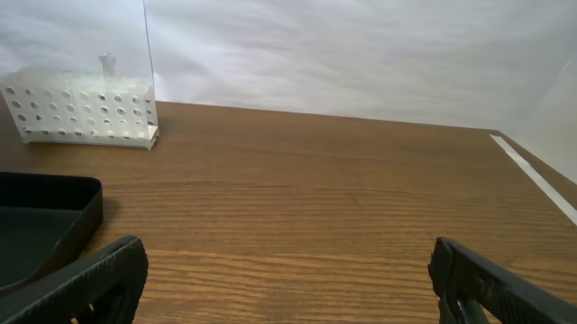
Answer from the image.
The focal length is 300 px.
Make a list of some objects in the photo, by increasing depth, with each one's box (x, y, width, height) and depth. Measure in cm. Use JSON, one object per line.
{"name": "black plastic tray", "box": [0, 172, 103, 124], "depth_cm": 30.8}
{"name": "white perforated basket", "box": [0, 71, 159, 78], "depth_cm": 41.2}

